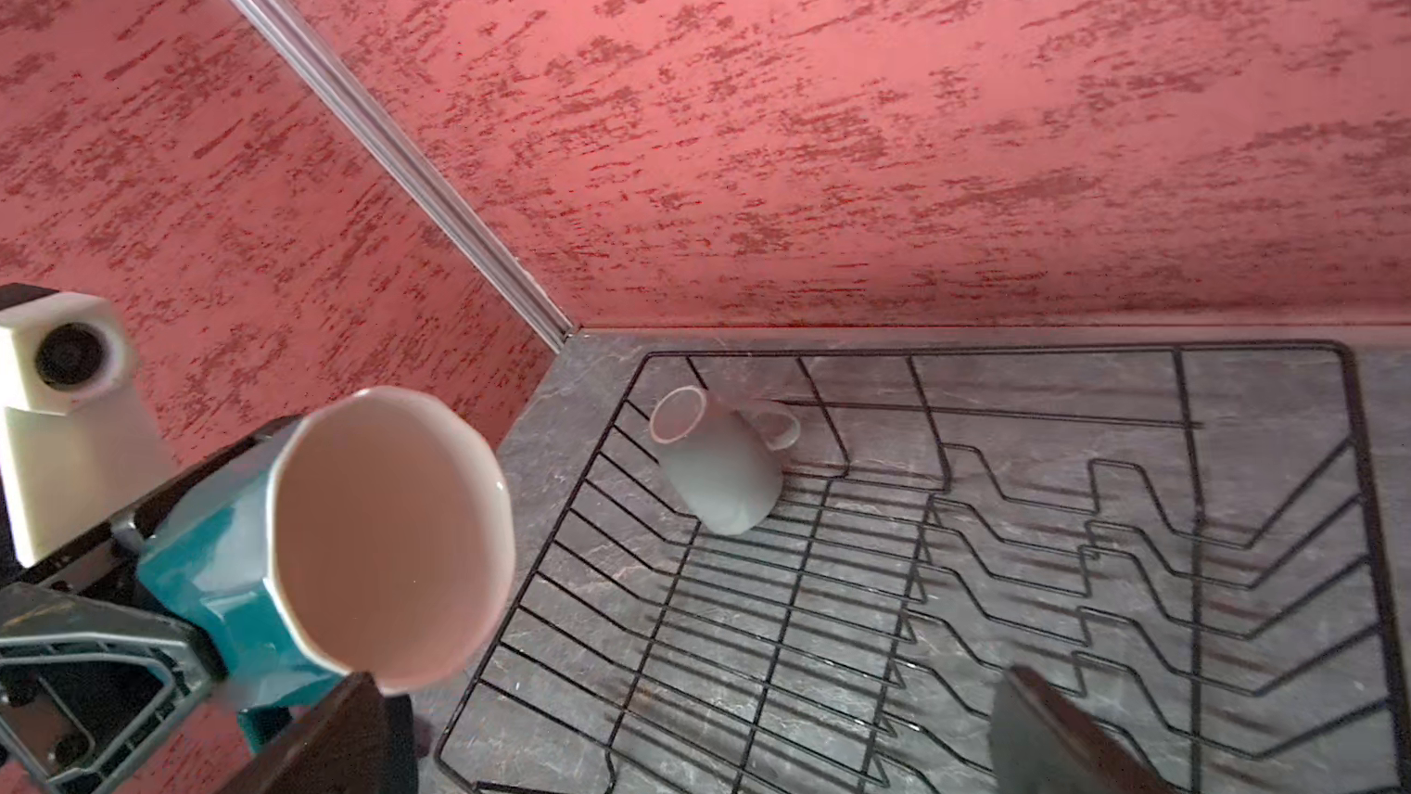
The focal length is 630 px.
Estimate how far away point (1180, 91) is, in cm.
34.8
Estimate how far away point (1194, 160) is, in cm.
37.2
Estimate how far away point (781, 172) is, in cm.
52.8
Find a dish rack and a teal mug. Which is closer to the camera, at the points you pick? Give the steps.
Dish rack: pixel (1106, 516), depth ≈ 39.6 cm
Teal mug: pixel (272, 555), depth ≈ 15.4 cm
Depths: 15.4 < 39.6
Answer: teal mug
